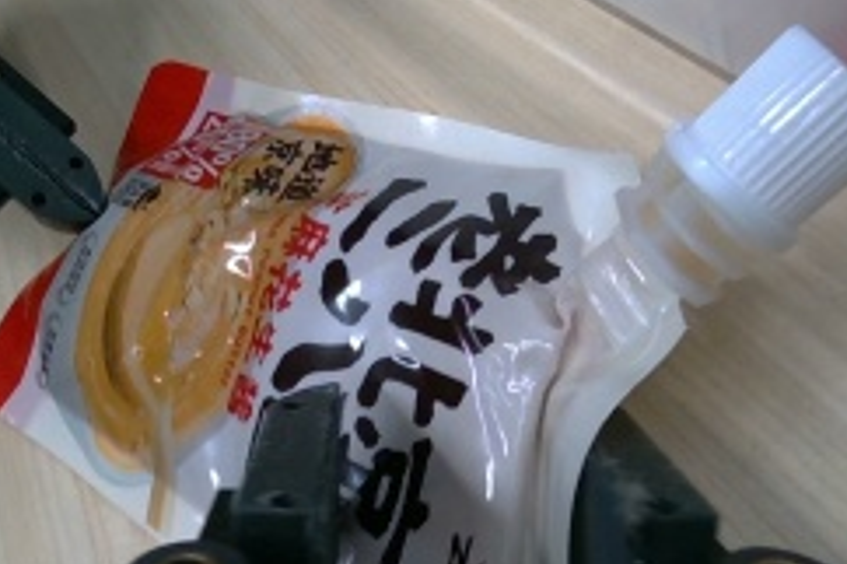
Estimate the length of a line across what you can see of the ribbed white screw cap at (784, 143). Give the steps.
Actual span ≈ 1.6 cm
Endpoints: (733, 88), (833, 196)
Span in the image = sqrt((833 - 733)^2 + (196 - 88)^2) = 147 px
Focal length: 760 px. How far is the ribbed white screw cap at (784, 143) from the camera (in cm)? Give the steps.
Distance from the camera = focal length * actual span / span in the image = 760 * 1.6 / 147 = 8.3 cm
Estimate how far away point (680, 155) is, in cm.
8.2
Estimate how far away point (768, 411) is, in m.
0.103
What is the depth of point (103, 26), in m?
0.230
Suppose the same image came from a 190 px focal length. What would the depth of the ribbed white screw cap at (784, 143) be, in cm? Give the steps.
Distance from the camera = focal length * actual span / span in the image = 190 * 1.6 / 147 = 2.1 cm
